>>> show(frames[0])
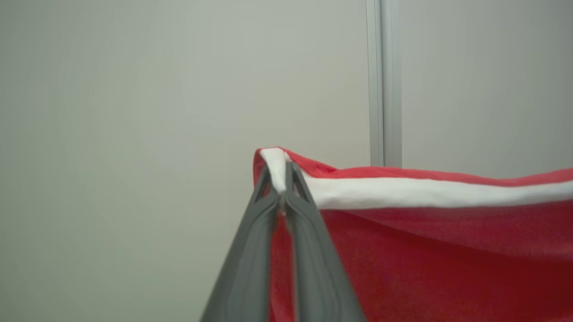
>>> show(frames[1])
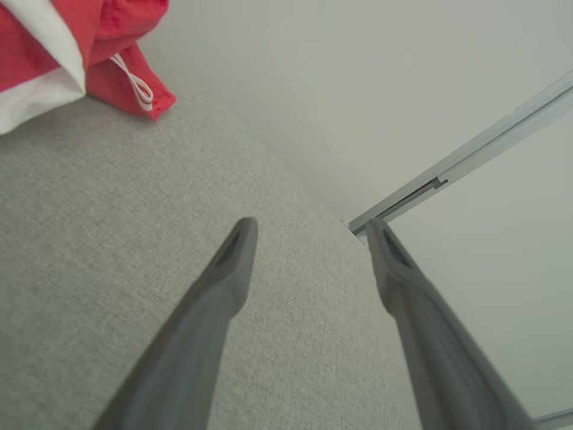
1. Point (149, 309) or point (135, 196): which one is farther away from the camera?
Farther: point (135, 196)
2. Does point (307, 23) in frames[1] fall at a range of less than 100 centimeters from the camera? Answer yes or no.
Yes.
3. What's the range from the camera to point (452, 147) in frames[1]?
It's about 60.6 centimeters away.
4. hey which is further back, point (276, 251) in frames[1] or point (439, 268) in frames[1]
Farther: point (439, 268) in frames[1]
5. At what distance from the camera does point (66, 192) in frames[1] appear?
I'd say 18.6 centimeters.
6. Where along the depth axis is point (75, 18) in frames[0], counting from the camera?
Approximately 44.2 centimeters.
